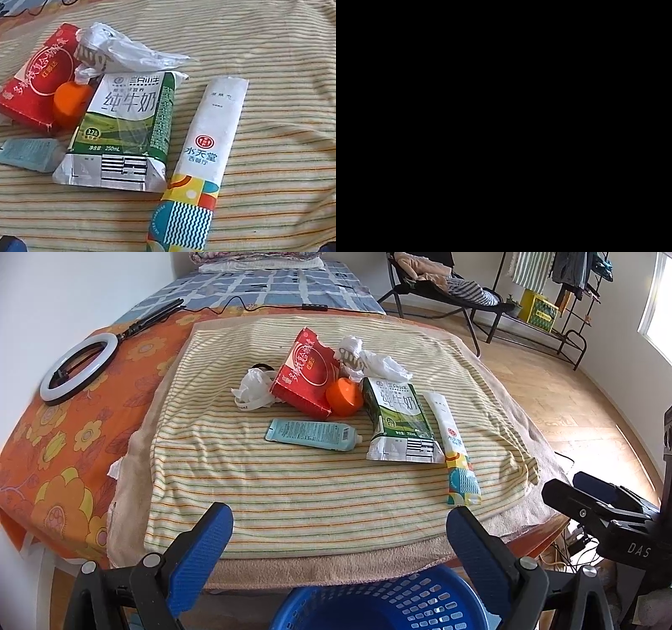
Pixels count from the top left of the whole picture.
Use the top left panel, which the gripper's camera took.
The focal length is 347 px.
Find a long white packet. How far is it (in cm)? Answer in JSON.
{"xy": [200, 169], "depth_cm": 25.4}
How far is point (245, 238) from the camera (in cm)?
22.7
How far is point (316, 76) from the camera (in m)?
0.328
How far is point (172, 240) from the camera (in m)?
0.223
